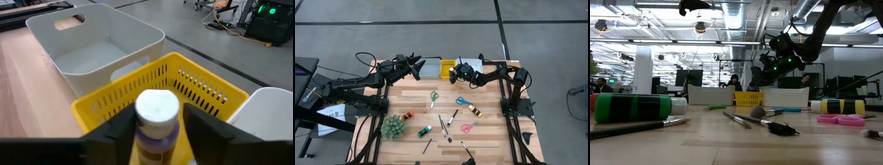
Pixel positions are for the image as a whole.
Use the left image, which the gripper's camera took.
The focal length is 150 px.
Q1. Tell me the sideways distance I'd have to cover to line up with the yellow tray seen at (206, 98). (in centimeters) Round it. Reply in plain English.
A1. That's 7 centimeters right.

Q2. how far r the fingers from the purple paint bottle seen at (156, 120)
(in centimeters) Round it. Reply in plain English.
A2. About 3 centimeters.

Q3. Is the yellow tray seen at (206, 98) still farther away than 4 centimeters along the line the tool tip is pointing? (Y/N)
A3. Y

